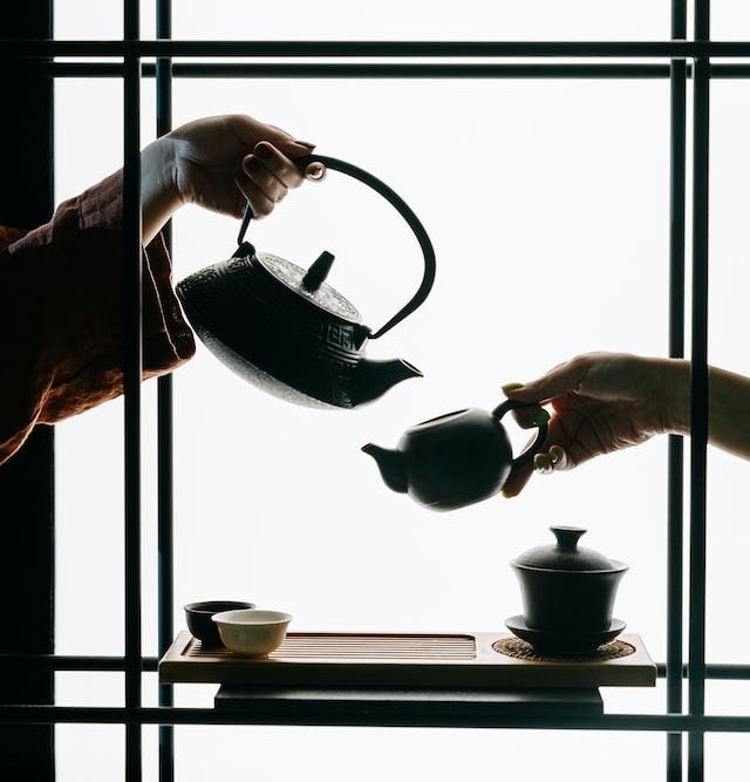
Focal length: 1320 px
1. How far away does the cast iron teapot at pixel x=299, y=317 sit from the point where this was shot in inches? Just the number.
45.5
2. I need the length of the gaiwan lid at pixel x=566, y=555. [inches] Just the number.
3.9
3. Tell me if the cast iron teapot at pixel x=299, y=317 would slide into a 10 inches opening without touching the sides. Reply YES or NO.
YES
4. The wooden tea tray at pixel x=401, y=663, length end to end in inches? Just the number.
17.6
